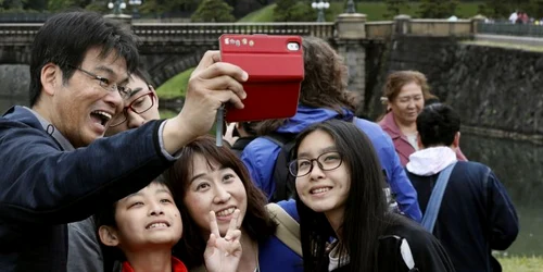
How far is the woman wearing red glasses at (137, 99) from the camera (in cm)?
321.9
